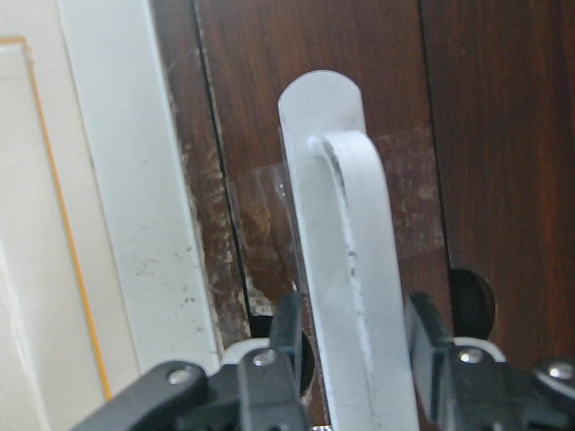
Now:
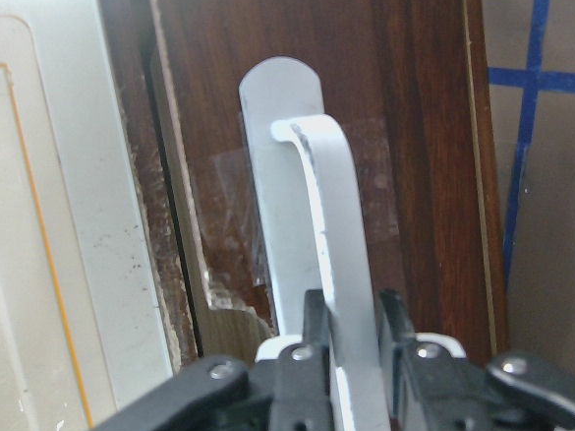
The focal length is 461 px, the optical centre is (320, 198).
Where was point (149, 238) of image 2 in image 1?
[205, 266]
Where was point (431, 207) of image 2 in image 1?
out of view
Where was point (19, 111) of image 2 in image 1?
[41, 100]
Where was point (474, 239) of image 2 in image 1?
out of view
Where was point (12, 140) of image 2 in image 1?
[33, 137]
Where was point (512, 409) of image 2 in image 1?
on the gripper
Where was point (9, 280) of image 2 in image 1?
[32, 316]
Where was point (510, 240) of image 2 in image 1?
out of view
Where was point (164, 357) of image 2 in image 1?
hidden
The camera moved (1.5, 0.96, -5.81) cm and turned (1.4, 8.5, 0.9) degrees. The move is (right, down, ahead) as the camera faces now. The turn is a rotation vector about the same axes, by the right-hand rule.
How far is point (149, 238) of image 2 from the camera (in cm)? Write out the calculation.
Match in image 1: (205, 266)
Lens distortion: small
Corrected for the turn = (205, 266) rotated by (-1.4, -8.5, -0.9) degrees = (130, 284)
Parallax in y = 284 - 238 = 46 px
Pixels from centre = 284 - 198 = 86 px
Depth = (focal length * move down - pixels from centre * move ahead) / parallax = (461 * 0.96 - 86 * (-5.81)) / 46 = (442.56 - (-499.66)) / 46 = 942.22 / 46 = 20.5 cm
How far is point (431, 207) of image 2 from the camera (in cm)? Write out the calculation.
Match in image 1: out of view, so can't triangulate
Estimated depth: about 26.9 cm
